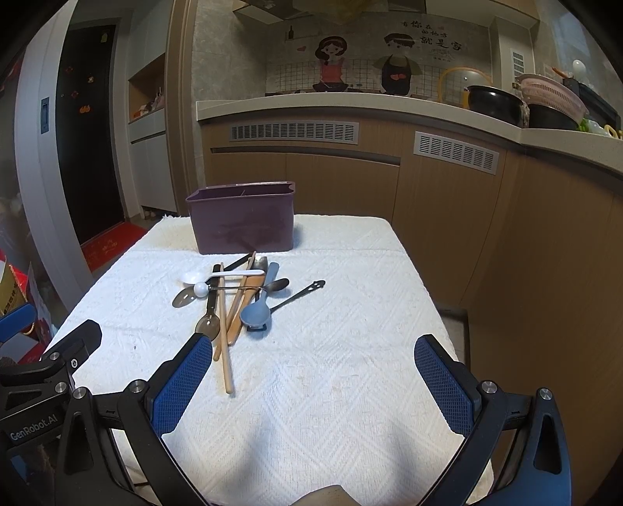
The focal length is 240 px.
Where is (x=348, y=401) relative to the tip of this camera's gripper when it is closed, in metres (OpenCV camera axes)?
(0.033, 0.094, 0.071)

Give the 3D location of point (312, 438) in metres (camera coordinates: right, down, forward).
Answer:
(0.000, 0.151, 0.168)

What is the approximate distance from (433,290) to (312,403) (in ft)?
2.829

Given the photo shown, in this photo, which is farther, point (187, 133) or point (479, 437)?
point (187, 133)

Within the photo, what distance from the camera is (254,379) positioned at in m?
0.217

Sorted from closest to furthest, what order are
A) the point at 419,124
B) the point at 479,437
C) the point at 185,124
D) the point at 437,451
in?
the point at 479,437
the point at 437,451
the point at 419,124
the point at 185,124

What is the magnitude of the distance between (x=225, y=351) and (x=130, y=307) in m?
0.192

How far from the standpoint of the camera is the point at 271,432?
170 mm

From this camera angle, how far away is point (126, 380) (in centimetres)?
18.7

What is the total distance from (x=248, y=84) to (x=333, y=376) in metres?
1.573

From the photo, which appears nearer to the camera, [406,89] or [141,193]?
[406,89]

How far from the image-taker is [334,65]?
1045 mm

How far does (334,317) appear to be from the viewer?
0.295 meters

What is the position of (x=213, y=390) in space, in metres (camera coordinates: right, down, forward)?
(-0.099, 0.126, 0.200)

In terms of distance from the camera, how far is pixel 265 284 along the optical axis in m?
0.334

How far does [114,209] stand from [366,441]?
8.690 feet

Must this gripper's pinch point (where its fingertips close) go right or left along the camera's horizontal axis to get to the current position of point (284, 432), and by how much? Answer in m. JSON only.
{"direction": "left", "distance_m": 0.026}

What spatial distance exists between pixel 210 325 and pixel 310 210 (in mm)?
771

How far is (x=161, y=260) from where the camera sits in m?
0.393

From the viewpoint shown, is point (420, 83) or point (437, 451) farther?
point (420, 83)

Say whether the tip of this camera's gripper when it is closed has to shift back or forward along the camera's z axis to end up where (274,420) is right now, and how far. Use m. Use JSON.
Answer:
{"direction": "forward", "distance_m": 0.051}

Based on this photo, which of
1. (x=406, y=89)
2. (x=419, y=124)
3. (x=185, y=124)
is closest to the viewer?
(x=419, y=124)

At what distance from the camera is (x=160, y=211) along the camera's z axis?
1803 mm

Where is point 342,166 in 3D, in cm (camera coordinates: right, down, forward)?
(10.9, -35.1, 81.4)

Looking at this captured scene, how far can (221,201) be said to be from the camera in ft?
1.185

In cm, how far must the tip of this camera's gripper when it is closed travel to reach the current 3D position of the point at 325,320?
16.6

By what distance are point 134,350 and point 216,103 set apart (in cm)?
125.5
